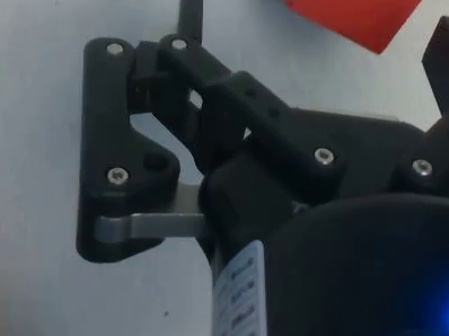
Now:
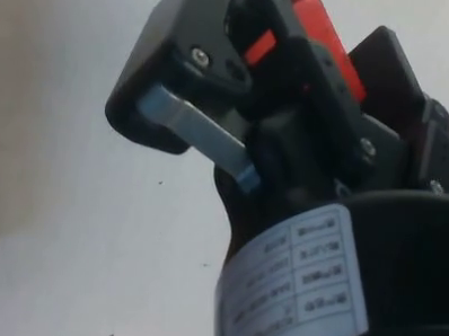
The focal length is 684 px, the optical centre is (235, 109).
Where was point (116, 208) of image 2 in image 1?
out of view
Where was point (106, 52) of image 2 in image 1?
[28, 193]
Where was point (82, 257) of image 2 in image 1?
out of view
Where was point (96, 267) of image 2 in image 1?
out of view
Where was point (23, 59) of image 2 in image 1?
out of view
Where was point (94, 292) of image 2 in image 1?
out of view
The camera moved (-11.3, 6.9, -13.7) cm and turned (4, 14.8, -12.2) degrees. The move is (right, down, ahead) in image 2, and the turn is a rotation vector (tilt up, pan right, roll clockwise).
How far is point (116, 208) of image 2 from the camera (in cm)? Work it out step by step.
Same point in image 1: out of view, so can't triangulate
Depth by eye ≈ 51.0 cm
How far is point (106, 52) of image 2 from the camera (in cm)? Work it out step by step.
Same point in image 1: (28, 193)
Lens distortion: small
Corrected for the turn = (28, 193) rotated by (-4, -14.8, 12.2) degrees = (-210, 183)
Shift in x = -210 - 106 = -316 px
Pixels from centre = -210 - 235 = -445 px
Depth = (focal length × move right - pixels from centre × move ahead) / shift = (684 × (-11.3) - (-445) × (-13.7)) / (-316) = (-7729.2 - 6096.5) / (-316) = -13825.7 / (-316) = 43.8 cm
